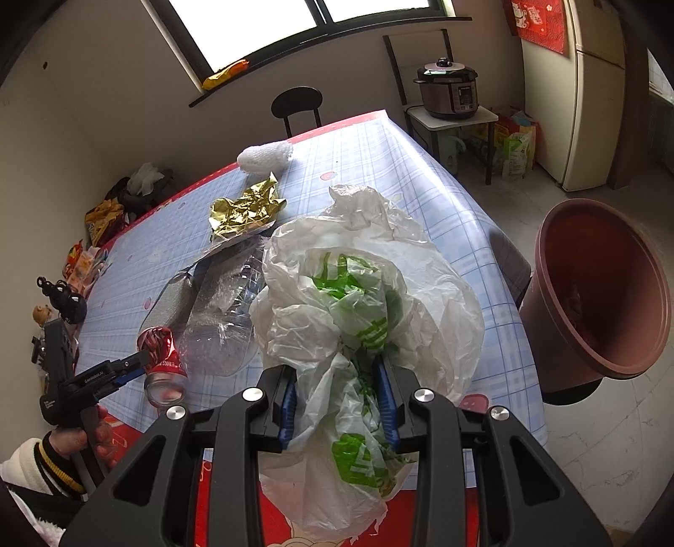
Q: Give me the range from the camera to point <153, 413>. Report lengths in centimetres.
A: around 25.9 cm
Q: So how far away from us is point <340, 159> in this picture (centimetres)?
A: around 41.4 cm
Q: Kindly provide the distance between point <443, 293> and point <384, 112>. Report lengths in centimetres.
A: around 51.7 cm
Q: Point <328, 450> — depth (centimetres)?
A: around 8.0 cm
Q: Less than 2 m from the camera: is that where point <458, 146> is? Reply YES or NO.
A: YES
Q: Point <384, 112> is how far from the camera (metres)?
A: around 0.475 m
